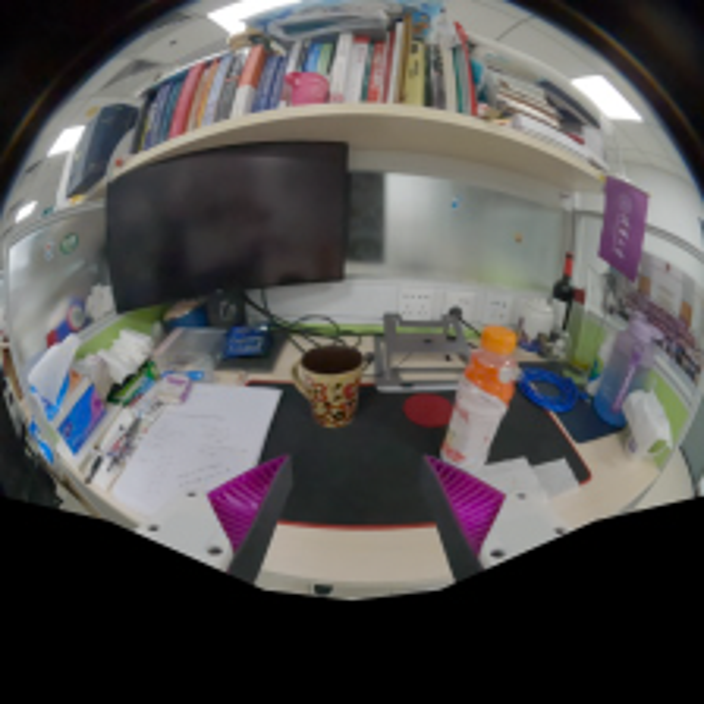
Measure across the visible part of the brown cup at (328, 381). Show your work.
Physical size ≈ 12.2 cm
Endpoints: (328, 347), (328, 425)
Size in pixels = 425 - 347 = 78 px
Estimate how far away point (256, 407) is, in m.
0.440
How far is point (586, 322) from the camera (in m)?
0.483
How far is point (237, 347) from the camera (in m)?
0.577
